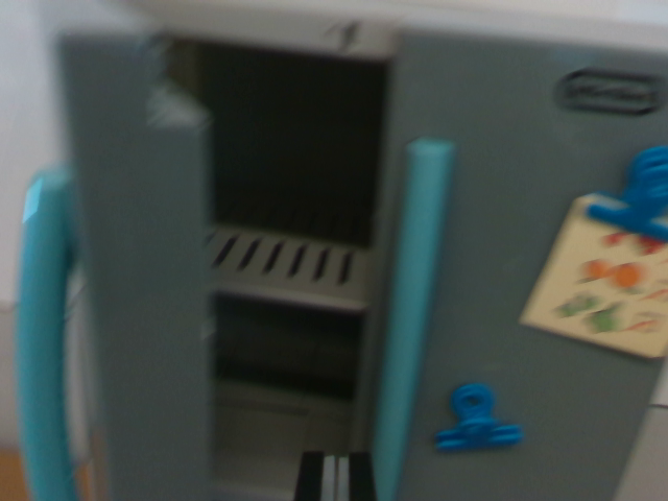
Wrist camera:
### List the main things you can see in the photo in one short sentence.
A grey toy fridge with light blue handles, a slotted shelf, two blue clips and a card with pictures on it.

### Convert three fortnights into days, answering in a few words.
42 days

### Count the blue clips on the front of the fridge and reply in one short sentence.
There are two blue clips.

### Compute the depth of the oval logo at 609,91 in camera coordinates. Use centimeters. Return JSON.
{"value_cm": 29.5}

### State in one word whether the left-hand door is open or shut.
Open

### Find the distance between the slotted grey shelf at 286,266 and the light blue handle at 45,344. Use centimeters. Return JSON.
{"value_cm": 22.8}

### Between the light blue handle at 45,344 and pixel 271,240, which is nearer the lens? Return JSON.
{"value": "light blue handle at 45,344"}

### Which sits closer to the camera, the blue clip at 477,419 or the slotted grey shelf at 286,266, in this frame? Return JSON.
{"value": "blue clip"}

